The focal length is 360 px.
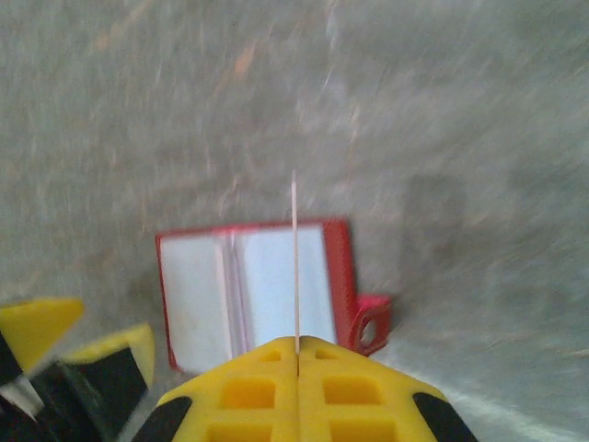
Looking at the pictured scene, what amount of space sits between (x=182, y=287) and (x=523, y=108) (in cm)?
22.6

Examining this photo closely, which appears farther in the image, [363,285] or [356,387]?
[363,285]

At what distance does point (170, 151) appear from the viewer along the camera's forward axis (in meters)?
0.264

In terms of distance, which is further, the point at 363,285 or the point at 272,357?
the point at 363,285

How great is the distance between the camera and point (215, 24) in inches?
9.05

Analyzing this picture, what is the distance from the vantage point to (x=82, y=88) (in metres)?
0.324

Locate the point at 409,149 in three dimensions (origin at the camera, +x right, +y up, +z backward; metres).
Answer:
(0.053, 0.032, -0.169)

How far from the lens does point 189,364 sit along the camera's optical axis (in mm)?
260

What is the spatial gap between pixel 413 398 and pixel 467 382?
0.410 ft

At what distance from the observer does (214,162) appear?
0.788ft

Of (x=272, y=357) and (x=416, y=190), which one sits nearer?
(x=272, y=357)

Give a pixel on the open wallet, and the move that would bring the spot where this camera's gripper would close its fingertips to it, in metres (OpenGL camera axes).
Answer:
(253, 285), offset (-0.028, -0.007, -0.130)

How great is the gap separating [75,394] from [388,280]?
7.20 inches

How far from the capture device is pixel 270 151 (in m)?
0.215

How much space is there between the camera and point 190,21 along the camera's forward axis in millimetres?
242

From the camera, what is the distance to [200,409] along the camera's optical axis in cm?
6.0

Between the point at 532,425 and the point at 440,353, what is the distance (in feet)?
0.144

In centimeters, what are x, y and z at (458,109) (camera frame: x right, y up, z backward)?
(7.0, 4.8, -15.7)
